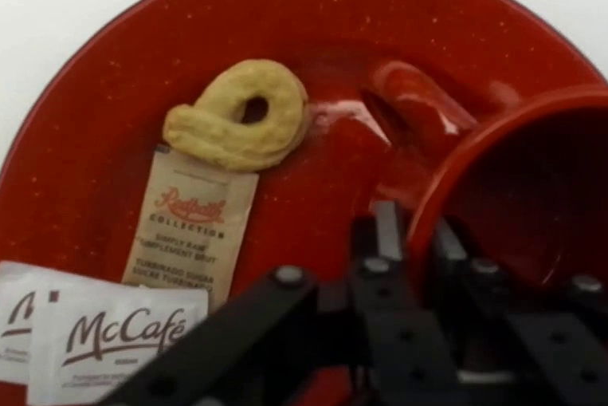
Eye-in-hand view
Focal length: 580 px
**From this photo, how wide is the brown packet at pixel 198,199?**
Around 41 millimeters across.

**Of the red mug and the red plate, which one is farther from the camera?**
The red plate sits farther back.

